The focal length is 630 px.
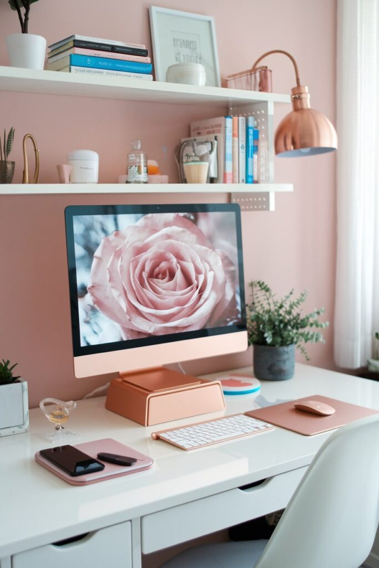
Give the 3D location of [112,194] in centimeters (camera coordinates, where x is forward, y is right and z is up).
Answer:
(195, -23, 27)

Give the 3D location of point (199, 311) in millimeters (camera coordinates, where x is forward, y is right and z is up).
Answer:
(1834, 29, -79)

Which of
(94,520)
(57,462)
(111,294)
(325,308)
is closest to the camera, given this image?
(94,520)

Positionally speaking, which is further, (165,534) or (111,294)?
(111,294)

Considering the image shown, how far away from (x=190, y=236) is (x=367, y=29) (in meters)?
1.16

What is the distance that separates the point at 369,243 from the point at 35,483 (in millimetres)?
1627

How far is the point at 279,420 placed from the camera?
5.39 feet

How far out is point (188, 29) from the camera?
6.66 ft

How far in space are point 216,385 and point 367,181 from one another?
112 cm

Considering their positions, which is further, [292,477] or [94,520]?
[292,477]

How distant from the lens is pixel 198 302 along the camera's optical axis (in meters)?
1.83

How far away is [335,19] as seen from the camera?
2432 mm

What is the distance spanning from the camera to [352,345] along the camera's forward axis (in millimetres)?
2463

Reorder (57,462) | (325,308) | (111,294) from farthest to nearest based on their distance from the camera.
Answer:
(325,308)
(111,294)
(57,462)

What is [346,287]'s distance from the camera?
2.46m

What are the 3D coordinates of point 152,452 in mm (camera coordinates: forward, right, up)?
(1447, -85, -384)

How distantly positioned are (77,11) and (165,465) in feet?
4.24

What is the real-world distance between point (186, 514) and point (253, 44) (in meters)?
1.63

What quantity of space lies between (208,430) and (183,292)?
415 mm

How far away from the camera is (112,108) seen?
1917 mm

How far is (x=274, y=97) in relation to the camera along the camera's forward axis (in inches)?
79.3

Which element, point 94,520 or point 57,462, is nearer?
point 94,520

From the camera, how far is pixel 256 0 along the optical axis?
2.21 meters
